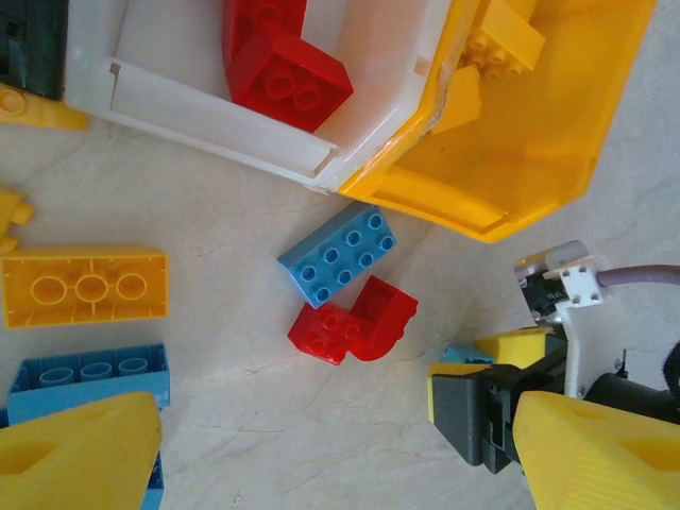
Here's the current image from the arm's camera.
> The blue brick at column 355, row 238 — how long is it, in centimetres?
Roughly 6.1cm.
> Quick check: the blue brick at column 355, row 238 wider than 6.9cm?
Nope
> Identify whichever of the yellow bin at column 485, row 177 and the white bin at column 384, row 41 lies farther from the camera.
The yellow bin, by depth.
